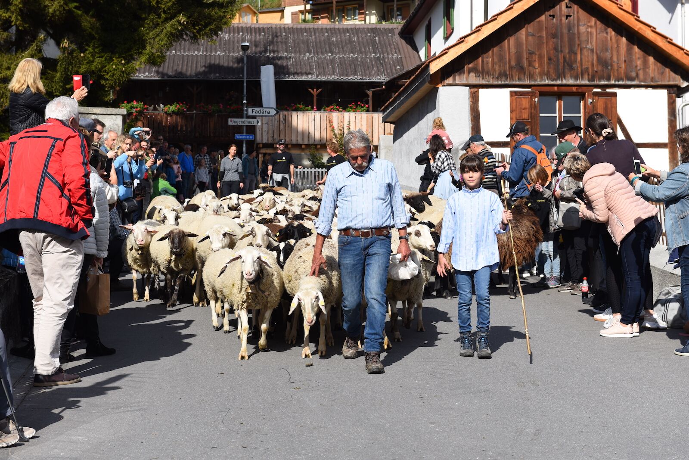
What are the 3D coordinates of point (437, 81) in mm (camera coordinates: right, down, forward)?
(2373, -3804, 18766)

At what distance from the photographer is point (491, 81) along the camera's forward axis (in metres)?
18.8

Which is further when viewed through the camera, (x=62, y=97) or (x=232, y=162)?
(x=232, y=162)

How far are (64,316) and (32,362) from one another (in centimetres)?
115

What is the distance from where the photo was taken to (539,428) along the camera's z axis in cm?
471

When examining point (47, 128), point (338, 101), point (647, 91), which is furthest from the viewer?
point (338, 101)

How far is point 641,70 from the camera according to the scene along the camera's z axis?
1927cm

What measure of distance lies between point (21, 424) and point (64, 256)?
1.35 meters

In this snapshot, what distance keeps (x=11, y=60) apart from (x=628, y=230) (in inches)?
669

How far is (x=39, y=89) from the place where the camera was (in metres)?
7.14

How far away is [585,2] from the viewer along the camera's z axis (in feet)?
62.8

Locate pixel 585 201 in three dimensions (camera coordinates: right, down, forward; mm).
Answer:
(2718, -323, 8281)

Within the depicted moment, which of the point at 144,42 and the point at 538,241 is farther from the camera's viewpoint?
the point at 144,42

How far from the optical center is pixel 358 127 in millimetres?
34812

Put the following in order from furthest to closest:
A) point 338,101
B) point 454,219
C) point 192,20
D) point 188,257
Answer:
point 338,101 > point 192,20 > point 188,257 > point 454,219

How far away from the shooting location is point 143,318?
8.84 meters

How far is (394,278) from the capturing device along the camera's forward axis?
720 cm

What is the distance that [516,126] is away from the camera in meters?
10.6

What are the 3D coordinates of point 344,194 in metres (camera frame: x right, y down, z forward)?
(0.00, -0.31, 6.40)

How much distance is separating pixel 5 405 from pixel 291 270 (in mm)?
3599

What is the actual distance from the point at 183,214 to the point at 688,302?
8211 millimetres

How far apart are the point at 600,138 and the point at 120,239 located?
21.0 ft

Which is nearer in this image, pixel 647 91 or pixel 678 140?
pixel 678 140
